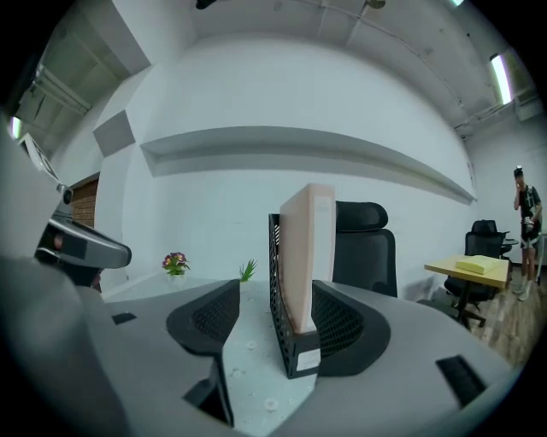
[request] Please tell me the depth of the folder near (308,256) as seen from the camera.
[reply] Roughly 150 mm
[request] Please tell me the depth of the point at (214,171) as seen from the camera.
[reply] Roughly 659 mm
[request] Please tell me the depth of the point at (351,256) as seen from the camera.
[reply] Roughly 563 mm
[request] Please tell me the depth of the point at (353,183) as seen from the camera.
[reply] Roughly 709 mm
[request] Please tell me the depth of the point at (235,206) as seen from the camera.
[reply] Roughly 653 mm
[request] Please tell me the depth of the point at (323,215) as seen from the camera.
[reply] Roughly 154 mm
